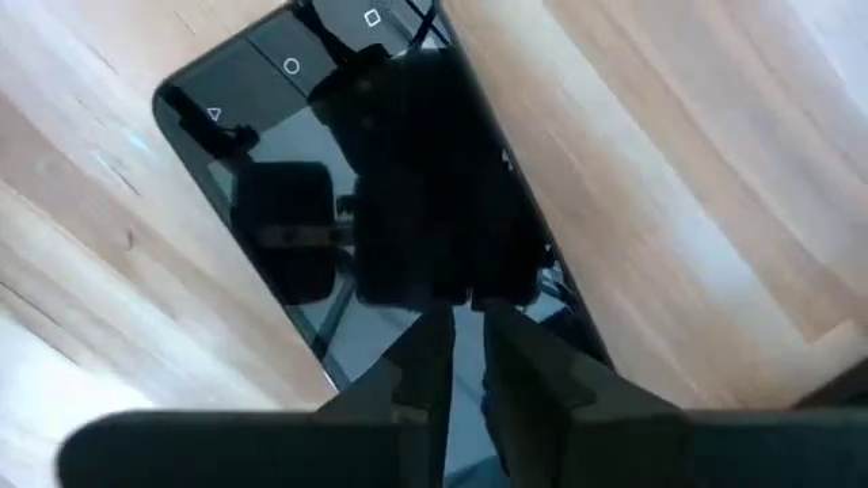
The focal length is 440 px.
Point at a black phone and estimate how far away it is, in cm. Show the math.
Pixel: (323, 119)
Endpoints: (245, 250), (496, 127)
Size in pixels = √((496 - 245)² + (250 - 127)²) = 280 px
True size ≈ 7.4 cm
Distance = focal length × true size / size in pixels = 440 × 7.4 / 280 = 11.6 cm
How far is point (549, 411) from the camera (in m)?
0.06
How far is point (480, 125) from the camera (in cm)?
11.1
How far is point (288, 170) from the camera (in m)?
0.11
